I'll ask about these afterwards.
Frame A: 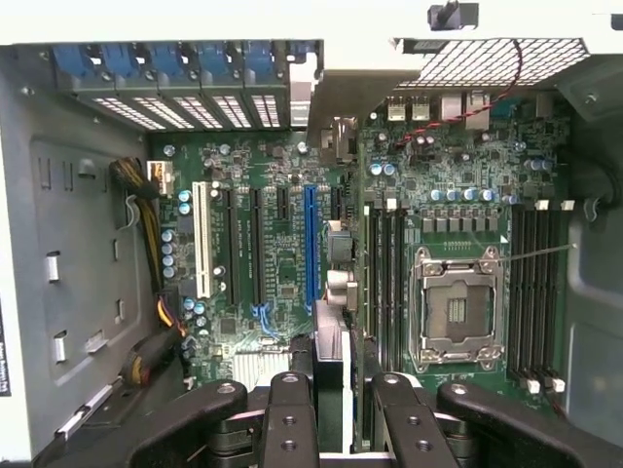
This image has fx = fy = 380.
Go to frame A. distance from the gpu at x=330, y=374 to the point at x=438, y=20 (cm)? 13.4
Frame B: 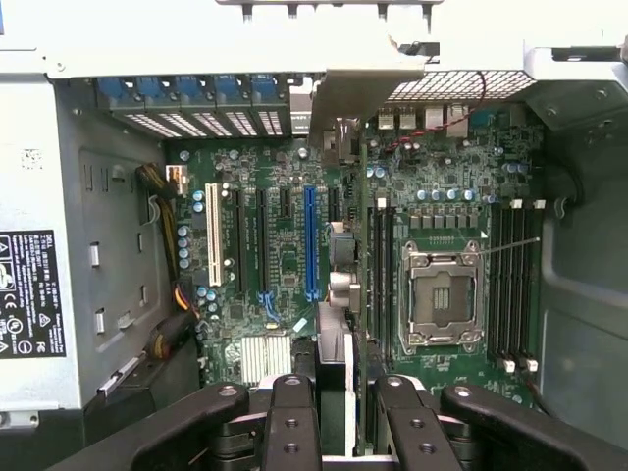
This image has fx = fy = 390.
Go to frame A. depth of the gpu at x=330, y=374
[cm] 12.5
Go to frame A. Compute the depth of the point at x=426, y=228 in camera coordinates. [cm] 29.2
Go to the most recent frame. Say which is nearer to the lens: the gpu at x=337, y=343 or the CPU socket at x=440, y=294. gpu
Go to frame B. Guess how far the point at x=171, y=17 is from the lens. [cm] 33.4
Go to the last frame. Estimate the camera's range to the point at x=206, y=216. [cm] 32.6
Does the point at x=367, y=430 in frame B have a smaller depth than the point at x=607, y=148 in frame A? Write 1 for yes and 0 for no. 1
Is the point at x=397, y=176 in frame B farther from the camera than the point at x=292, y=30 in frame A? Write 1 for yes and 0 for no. 1
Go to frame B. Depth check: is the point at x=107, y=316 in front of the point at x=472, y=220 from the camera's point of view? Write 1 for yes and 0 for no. 1
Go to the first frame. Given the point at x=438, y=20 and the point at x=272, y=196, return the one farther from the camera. point at x=272, y=196
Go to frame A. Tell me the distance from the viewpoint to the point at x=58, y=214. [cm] 18.0
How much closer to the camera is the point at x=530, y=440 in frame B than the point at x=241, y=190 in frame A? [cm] 20.4
